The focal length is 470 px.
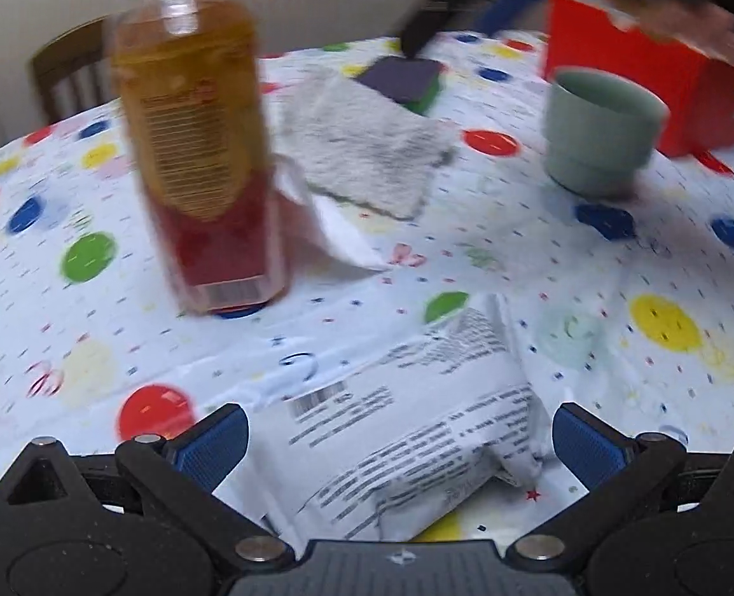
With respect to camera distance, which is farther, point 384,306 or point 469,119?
point 469,119

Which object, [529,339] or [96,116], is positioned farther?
[96,116]

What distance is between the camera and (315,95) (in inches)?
12.99

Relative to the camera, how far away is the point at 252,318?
0.779 feet

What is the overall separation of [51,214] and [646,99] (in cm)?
46.7

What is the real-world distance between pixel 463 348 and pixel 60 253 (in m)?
0.280

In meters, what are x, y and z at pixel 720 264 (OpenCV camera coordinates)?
(0.239, -0.022, 0.259)

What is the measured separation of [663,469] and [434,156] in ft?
0.908

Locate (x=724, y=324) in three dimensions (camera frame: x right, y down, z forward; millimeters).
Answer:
(209, 16, 223)

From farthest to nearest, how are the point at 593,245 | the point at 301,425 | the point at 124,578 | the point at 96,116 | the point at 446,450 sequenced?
the point at 96,116
the point at 593,245
the point at 301,425
the point at 446,450
the point at 124,578

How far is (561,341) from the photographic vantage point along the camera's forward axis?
0.722 ft

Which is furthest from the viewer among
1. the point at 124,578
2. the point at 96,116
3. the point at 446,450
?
the point at 96,116

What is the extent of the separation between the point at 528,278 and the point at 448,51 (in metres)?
0.412

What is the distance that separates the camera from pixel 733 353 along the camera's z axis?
0.683 ft

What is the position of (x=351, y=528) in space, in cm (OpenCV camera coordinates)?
(-0.6, 7.1, 13.5)

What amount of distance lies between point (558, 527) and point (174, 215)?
0.187 meters

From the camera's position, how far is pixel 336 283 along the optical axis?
253 millimetres

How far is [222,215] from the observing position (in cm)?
19.9

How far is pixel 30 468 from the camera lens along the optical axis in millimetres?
75

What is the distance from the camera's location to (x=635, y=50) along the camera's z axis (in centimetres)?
34.7

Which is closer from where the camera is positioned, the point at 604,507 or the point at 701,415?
the point at 604,507

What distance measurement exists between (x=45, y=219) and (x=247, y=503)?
0.289m

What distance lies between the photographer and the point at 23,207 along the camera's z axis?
0.329m
